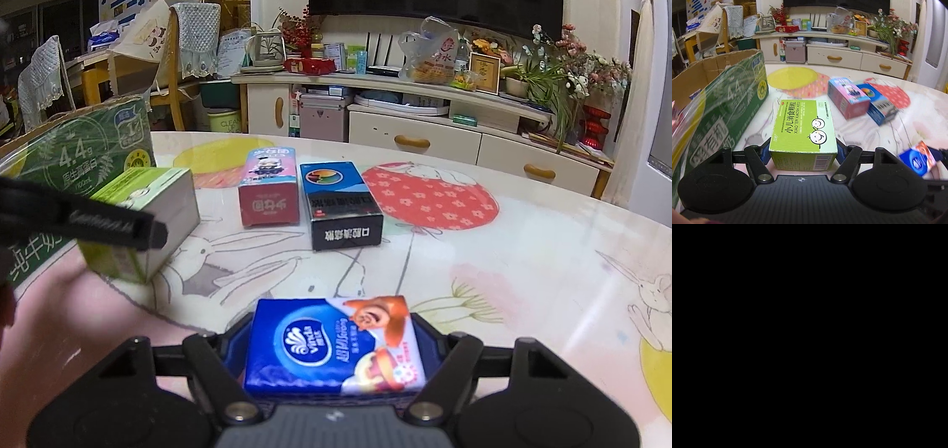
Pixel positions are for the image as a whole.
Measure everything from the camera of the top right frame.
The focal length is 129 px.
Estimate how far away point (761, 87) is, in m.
0.225
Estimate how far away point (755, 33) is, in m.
1.174
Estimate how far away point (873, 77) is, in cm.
33.0
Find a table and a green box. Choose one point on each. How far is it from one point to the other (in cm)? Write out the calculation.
Table: pixel (887, 134), depth ≈ 17.6 cm
Green box: pixel (803, 127), depth ≈ 12.4 cm
Difference in the image plane ≈ 14.0 cm
Depth difference = 17.6 - 12.4 = 5.2 cm
Straight-line distance = √(difference in the image plane² + depth difference²) = √(14.0² + 5.2²) = 14.9 cm
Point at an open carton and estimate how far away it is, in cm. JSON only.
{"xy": [723, 106], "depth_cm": 13.3}
